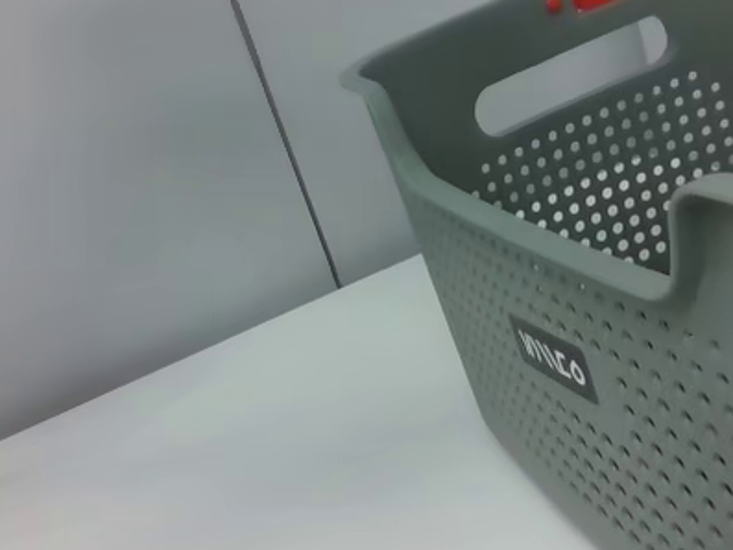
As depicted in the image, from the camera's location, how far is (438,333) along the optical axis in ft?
2.203

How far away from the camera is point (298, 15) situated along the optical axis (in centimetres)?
76.0

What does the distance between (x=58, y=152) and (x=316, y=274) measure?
0.665 ft

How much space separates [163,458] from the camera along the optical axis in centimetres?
64.4

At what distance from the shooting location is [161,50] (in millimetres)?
739

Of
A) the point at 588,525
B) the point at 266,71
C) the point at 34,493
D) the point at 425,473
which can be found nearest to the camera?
the point at 588,525

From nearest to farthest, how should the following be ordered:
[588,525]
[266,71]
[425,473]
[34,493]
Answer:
[588,525] → [425,473] → [34,493] → [266,71]

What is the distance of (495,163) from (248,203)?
0.899 feet

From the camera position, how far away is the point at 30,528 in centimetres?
62.3

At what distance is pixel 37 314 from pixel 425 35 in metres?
0.375

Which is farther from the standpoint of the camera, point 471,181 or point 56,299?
point 56,299

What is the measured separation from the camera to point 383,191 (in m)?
0.816

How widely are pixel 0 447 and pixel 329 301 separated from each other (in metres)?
0.235

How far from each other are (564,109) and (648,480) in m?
0.247

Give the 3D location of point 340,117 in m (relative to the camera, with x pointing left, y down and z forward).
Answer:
(0.018, -0.112, 0.790)

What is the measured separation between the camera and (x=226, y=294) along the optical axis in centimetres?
80.2

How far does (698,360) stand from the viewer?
301 mm

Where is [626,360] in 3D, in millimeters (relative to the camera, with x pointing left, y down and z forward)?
(-78, 26, 338)

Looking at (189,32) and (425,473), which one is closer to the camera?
(425,473)

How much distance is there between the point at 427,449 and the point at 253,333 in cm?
23.8

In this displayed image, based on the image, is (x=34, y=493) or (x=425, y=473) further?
(x=34, y=493)

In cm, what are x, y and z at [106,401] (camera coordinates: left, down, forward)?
(17.3, 8.4, 74.4)

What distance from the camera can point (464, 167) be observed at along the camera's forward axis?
0.551 metres
